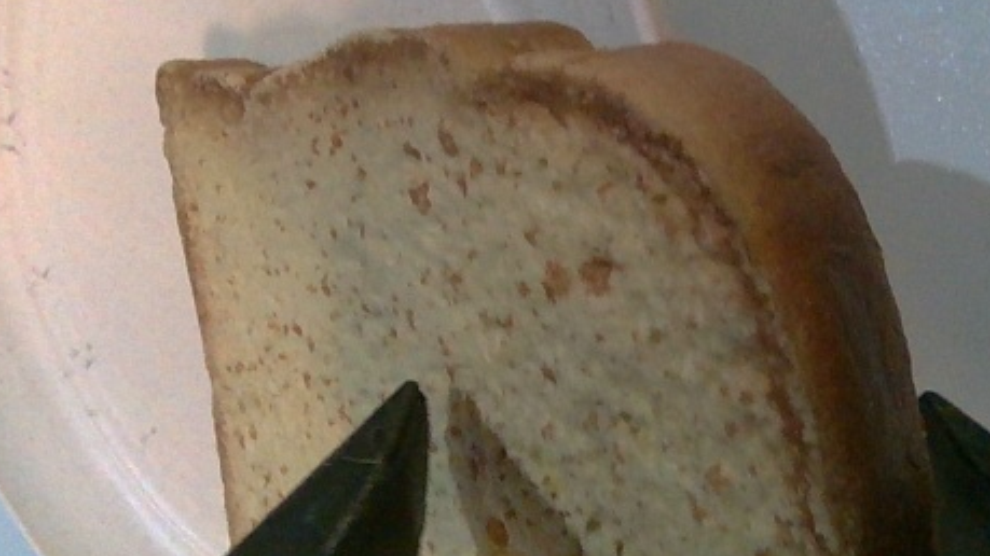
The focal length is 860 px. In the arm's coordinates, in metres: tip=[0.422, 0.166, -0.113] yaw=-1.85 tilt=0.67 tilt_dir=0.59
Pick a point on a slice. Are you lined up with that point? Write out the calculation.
Slice: pixel (592, 388)
Spot straight below the gripper: (658, 417)
Offset right in the image ~ 0.001 m
Offset up in the image ~ 0.008 m
Image right, in the arm's axes = (cos(yaw), sin(yaw)) = (cos(-1.85), sin(-1.85)) = (-0.276, -0.961)
Image up, in the arm's axes = (-sin(yaw), cos(yaw)) = (0.961, -0.276)
Move = offset right * image right + offset up * image up = 0.001 * (-0.276, -0.961) + 0.008 * (0.961, -0.276) = (0.007, -0.003) m
Goal = tip + move = (0.422, 0.166) + (0.007, -0.003) = (0.429, 0.163) m
Distance to move = sqrt(0.007**2 + (-0.003)**2) = 0.008 m
Lined up (within 0.02 m)? 0.008 < 0.02, so yes
